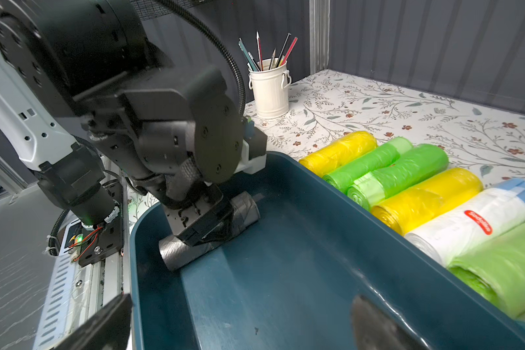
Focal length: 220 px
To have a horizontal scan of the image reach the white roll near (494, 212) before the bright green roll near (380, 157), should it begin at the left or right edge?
right
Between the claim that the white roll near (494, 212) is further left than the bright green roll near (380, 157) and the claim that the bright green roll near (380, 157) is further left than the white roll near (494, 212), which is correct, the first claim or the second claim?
the second claim
